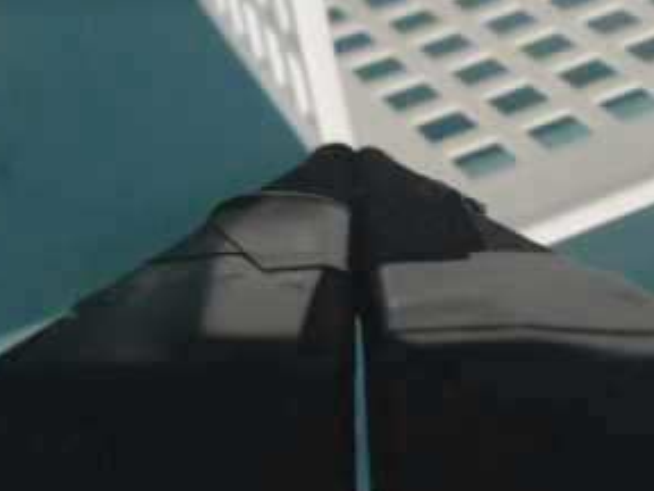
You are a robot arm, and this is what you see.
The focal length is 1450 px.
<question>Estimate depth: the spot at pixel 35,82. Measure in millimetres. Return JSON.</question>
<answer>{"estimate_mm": 332}</answer>
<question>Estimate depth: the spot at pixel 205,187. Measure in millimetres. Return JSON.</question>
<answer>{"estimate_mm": 359}</answer>
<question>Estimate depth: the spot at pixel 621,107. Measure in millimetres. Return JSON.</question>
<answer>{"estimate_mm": 268}</answer>
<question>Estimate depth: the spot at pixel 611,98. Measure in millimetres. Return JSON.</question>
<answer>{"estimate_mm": 271}</answer>
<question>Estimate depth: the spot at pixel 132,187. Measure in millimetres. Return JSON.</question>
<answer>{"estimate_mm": 351}</answer>
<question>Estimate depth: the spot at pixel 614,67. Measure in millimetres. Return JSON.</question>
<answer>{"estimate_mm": 280}</answer>
